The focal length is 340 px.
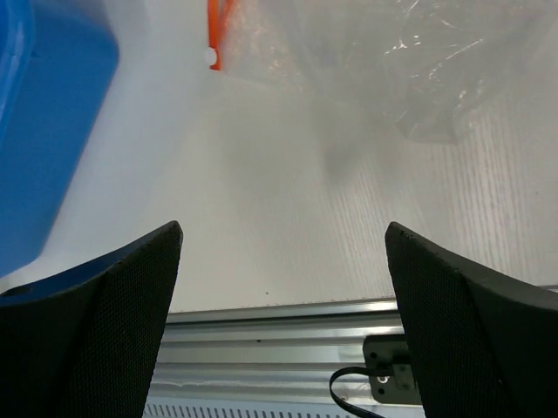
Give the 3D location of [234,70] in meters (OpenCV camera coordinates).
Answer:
(-0.042, -0.136, 0.339)

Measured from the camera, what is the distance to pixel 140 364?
108 mm

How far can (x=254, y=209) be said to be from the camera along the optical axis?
1.166ft

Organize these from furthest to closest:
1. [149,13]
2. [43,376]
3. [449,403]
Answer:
[149,13] → [449,403] → [43,376]

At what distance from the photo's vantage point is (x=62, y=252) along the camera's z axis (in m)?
0.458

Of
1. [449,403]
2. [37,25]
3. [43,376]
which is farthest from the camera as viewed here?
[37,25]

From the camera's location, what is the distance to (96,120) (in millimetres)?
397

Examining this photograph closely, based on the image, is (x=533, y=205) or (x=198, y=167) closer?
(x=533, y=205)

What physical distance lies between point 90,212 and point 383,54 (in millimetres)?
389

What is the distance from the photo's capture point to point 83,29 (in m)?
0.302

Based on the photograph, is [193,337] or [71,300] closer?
[71,300]

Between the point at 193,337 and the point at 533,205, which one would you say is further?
the point at 193,337

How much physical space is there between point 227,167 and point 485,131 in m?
0.245

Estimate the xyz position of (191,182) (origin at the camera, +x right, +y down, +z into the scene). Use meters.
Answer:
(-0.095, -0.025, 0.375)

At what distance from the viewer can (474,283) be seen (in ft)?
0.264

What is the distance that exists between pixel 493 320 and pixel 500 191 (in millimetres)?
255

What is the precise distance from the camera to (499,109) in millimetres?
267

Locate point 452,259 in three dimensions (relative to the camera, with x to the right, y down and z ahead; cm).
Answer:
(5.4, 1.7, 9.9)

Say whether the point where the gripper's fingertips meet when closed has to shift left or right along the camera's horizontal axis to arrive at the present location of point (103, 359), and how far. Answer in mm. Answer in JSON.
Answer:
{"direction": "left", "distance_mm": 44}

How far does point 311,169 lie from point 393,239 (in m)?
0.196

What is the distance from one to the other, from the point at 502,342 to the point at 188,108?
0.353 metres

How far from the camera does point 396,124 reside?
29.5cm

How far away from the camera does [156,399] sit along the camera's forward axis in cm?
44.4

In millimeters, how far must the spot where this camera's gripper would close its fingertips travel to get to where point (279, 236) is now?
202

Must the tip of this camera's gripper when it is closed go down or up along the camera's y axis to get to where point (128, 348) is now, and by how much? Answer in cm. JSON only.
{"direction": "down", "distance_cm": 2.7}

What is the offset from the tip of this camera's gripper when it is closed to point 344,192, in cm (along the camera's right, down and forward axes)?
(6.9, -2.9, 17.1)

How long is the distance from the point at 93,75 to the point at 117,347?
12.92 inches
